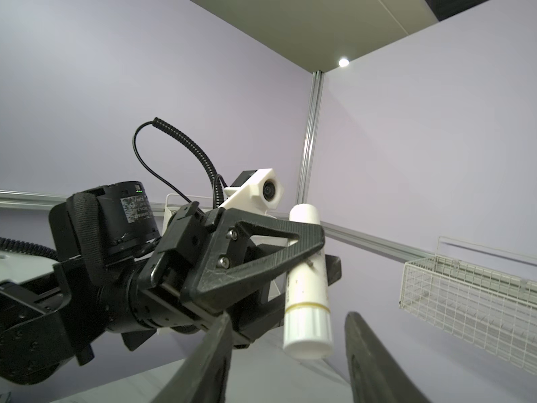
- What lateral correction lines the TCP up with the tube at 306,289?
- Right 0.010 m.
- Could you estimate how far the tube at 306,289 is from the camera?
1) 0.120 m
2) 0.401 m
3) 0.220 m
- 1
